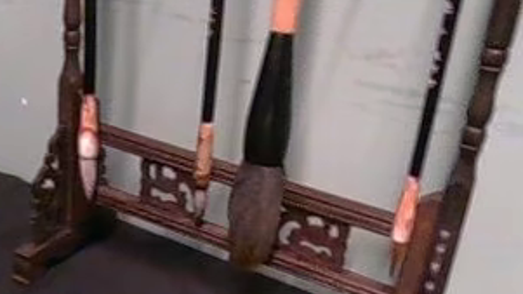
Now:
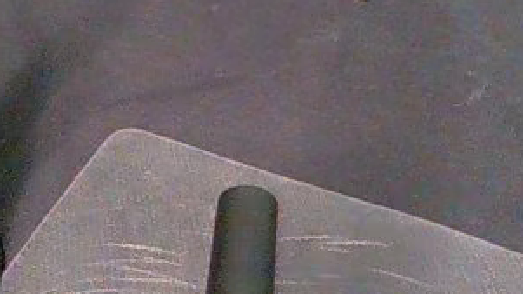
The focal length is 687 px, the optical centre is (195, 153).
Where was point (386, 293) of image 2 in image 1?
out of view
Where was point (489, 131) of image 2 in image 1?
out of view
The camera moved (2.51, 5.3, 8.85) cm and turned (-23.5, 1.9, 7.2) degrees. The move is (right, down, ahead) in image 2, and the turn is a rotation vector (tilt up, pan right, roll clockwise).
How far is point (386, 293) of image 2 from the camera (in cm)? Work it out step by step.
Same point in image 1: out of view, so can't triangulate
Estimated depth ≈ 20.3 cm
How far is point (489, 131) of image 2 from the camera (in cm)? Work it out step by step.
Same point in image 1: out of view, so can't triangulate
Estimated depth ≈ 24.8 cm
